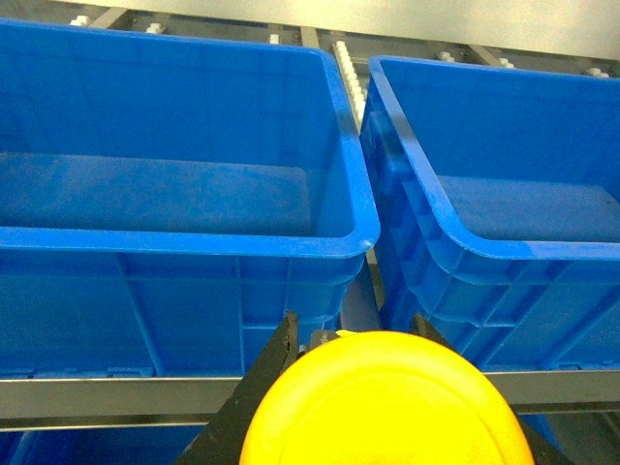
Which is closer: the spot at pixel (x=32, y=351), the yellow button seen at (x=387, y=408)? yellow button seen at (x=387, y=408)
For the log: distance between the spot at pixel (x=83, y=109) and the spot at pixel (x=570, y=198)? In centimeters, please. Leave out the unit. 67.3
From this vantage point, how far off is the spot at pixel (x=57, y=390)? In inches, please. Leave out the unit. 11.4
